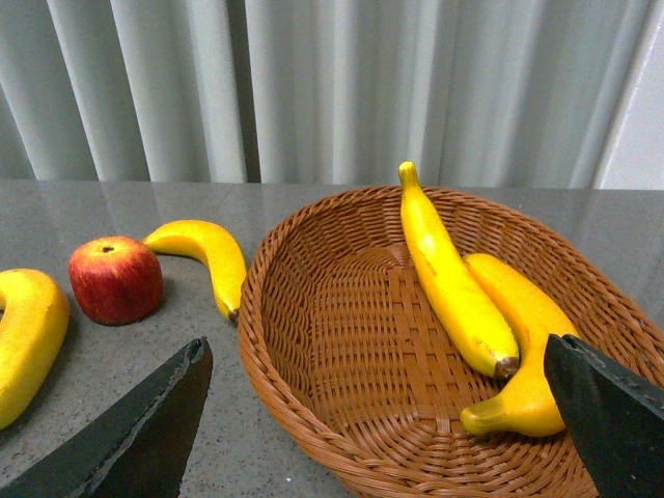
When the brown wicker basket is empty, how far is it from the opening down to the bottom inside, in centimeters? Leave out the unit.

5.8

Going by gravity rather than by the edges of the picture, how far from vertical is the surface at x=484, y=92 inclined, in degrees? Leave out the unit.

4

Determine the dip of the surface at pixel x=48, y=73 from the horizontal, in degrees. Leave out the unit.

88

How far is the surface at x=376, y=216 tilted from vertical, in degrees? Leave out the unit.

14

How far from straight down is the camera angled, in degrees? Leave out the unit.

61

